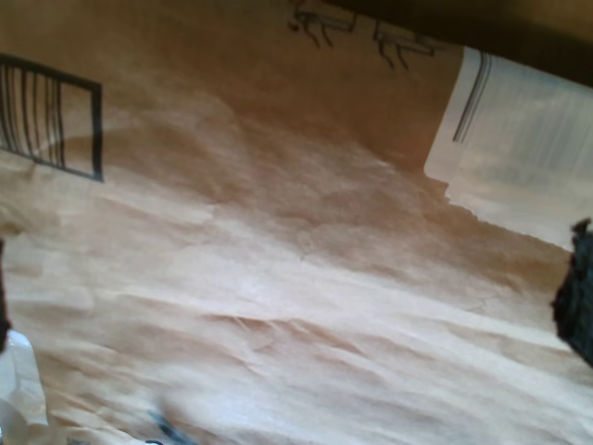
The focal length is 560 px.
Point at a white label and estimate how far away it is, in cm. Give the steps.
Location: (519, 149)
Edges: (496, 224), (548, 74)
Span in the image = √((548 - 496)² + (224 - 74)²) = 159 px
True span ≈ 4.3 cm
Distance = focal length × true span / span in the image = 560 × 4.3 / 159 = 15.1 cm
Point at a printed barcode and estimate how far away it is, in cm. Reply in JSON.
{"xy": [52, 115], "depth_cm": 17.7}
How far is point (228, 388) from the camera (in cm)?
32.4
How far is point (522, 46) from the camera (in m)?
0.228
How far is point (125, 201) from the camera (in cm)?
19.9
